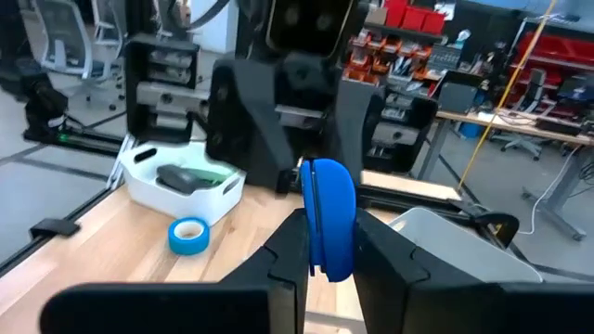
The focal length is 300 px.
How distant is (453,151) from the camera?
376.2cm

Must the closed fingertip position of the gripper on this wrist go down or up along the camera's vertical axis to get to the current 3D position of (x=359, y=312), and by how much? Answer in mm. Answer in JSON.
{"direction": "down", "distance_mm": 177}

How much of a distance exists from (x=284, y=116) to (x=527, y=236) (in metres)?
2.780

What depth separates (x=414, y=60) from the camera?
2024 mm

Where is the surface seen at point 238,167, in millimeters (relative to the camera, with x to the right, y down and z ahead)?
(-31, -1, 154)

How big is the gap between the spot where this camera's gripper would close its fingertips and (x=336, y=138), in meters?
0.046

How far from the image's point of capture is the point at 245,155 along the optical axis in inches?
5.83

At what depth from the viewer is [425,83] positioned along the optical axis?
2147 mm

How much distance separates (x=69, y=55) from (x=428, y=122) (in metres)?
3.720

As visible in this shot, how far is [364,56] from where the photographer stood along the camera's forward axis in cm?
204.6

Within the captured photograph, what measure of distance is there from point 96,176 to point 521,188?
3.826 metres

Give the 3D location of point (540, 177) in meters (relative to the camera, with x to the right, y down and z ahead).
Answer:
(2.792, 0.097, 3.418)

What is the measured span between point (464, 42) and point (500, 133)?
154.9 centimetres

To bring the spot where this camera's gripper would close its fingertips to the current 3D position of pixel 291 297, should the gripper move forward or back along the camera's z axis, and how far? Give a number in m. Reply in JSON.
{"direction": "back", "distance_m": 0.055}

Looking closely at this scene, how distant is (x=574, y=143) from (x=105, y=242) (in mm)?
2737

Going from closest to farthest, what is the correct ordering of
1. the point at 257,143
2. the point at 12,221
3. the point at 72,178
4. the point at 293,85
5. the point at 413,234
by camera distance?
the point at 257,143, the point at 293,85, the point at 413,234, the point at 12,221, the point at 72,178

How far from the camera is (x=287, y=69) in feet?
0.585

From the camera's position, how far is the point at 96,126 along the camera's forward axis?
2755mm

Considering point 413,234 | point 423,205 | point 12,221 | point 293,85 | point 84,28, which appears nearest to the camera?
point 293,85

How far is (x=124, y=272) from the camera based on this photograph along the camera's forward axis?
0.402 metres

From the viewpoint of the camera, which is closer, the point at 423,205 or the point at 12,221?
the point at 423,205

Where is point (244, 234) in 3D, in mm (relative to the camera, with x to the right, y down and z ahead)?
(-92, 111, 513)

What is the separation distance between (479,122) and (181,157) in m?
2.074

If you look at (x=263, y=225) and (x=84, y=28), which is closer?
(x=263, y=225)

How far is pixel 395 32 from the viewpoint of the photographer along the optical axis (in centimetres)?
194.2

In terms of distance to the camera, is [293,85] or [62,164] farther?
[62,164]

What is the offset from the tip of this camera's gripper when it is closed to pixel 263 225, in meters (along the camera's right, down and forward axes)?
(-0.073, 0.083, 0.430)
